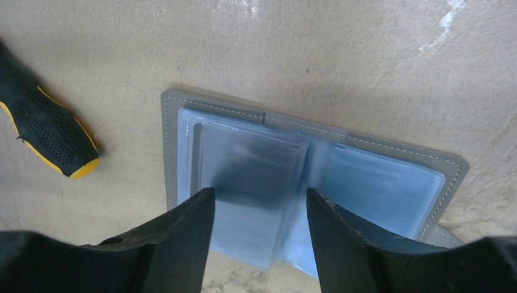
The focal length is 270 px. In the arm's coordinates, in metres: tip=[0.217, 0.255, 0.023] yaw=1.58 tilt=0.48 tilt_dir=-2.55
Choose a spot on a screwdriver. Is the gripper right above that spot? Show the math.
Screwdriver: pixel (50, 131)
Spot straight below the gripper: (260, 197)
Gap right in the image ~ -0.124 m
Gap up in the image ~ 0.032 m
Image right, in the arm's axes = (cos(yaw), sin(yaw)) = (cos(1.58), sin(1.58)) = (-0.009, 1.000)
Image up, in the arm's axes = (-sin(yaw), cos(yaw)) = (-1.000, -0.009)
Move = gap right * image right + gap up * image up = -0.124 * (-0.009, 1.000) + 0.032 * (-1.000, -0.009) = (-0.031, -0.124) m
Goal = tip + move = (0.217, 0.255) + (-0.031, -0.124) = (0.186, 0.131) m
Distance to move = sqrt((-0.031)**2 + (-0.124)**2) = 0.128 m
Lined up (within 0.02 m)? 0.128 >= 0.02, so no
